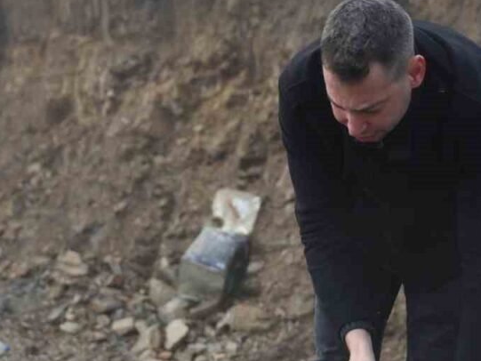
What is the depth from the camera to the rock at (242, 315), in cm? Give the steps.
Edges: (219, 320), (273, 324)
True size parallel to the image plane ≈ 30.8 cm
Apparent size = √((273 - 219)² + (324 - 320)²) = 54 px
Focal length ≈ 1050 px
Distance from the camera = focal length × true size / apparent size = 1050 × 30.8 / 54 = 598.9 cm
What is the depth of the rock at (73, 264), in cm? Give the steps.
Edges: (53, 267), (89, 267)
True size parallel to the image plane ≈ 21.7 cm
Apparent size = 89 - 53 = 36 px
Distance from the camera = focal length × true size / apparent size = 1050 × 21.7 / 36 = 632.9 cm
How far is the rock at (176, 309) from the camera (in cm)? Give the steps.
Edges: (158, 313), (191, 303)
True size parallel to the image plane ≈ 19.9 cm
Apparent size = √((191 - 158)² + (313 - 303)²) = 34 px
Distance from the camera = focal length × true size / apparent size = 1050 × 19.9 / 34 = 614.6 cm
